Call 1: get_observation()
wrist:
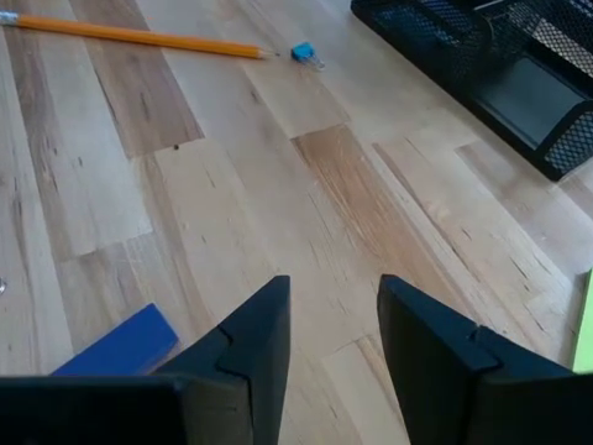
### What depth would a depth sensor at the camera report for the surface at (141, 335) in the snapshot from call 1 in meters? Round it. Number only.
0.16

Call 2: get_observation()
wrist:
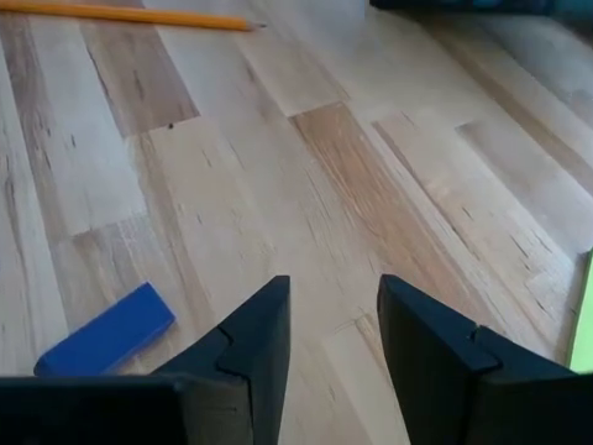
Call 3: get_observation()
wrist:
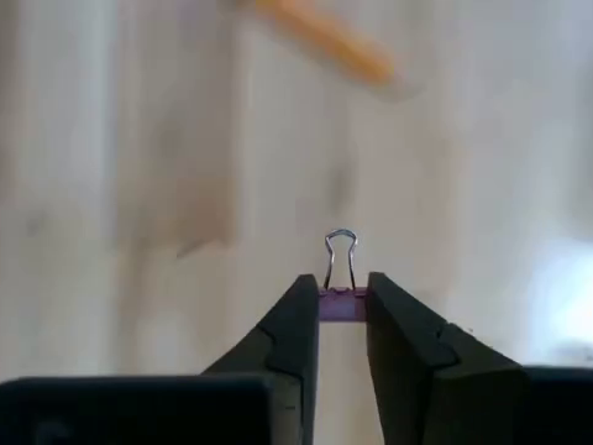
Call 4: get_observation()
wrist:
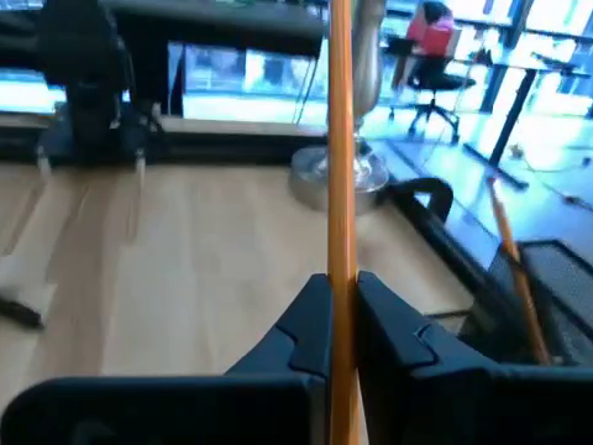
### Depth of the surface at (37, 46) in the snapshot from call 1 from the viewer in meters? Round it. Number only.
0.26

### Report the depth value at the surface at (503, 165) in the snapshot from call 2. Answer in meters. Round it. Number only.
0.23

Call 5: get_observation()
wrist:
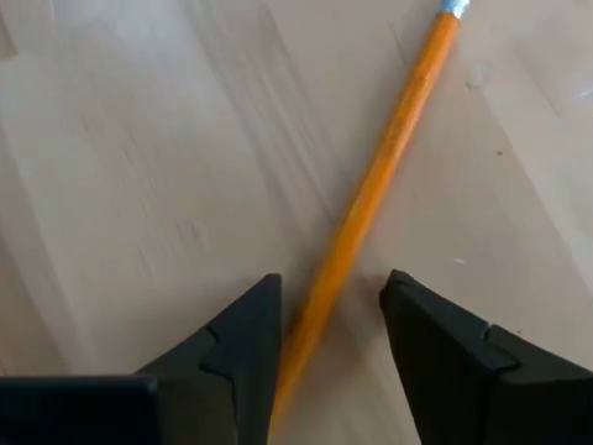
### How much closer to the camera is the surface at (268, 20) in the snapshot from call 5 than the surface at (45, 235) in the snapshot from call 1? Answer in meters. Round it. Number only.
0.08

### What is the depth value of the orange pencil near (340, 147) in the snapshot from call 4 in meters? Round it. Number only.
0.11

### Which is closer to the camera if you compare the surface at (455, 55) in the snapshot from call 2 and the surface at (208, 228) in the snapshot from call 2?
surface at (208, 228) in the snapshot from call 2

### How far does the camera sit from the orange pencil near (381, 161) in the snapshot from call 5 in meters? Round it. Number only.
0.10

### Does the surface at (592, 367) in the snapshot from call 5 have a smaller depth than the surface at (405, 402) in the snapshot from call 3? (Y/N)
N.

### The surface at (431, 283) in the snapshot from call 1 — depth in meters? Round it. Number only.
0.19

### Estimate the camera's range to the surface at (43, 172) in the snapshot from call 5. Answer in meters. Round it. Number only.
0.10

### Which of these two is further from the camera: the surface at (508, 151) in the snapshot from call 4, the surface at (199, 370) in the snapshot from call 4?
surface at (508, 151) in the snapshot from call 4

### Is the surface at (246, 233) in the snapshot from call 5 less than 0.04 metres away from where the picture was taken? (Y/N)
N.

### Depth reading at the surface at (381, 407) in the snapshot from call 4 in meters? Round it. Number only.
0.07

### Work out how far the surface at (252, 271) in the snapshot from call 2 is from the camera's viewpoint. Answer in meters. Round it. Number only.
0.18

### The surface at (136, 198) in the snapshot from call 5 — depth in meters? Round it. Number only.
0.10

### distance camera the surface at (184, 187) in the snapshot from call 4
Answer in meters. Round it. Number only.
0.48

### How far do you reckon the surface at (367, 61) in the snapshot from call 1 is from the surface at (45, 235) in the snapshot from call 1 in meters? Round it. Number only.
0.23

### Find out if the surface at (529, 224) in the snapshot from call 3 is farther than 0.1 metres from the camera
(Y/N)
Y.

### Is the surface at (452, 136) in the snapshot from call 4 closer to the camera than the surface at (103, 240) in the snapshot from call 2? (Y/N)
N.

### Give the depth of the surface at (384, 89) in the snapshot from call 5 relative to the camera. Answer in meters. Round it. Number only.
0.10

